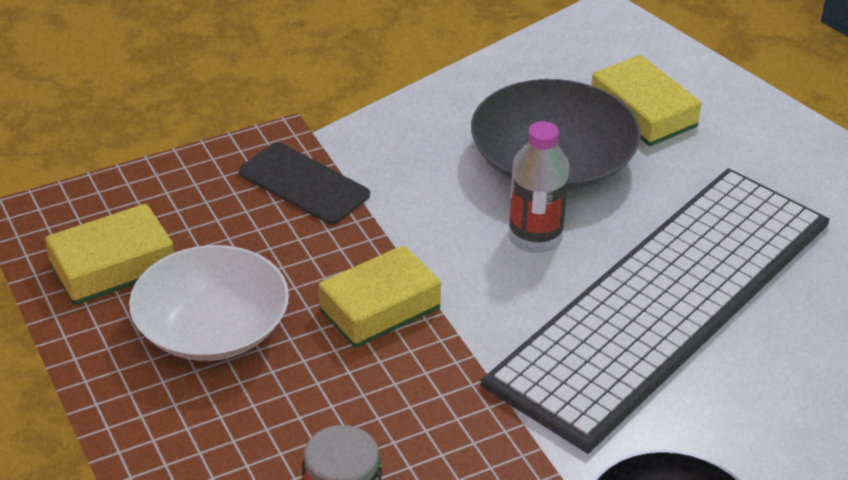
- Camera-to-bowl located at (579,119) range, in m? A rough figure will do.
- About 1.9 m.
- Give me the depth of the bottle. Answer in m. A rough figure will do.
- About 1.7 m.
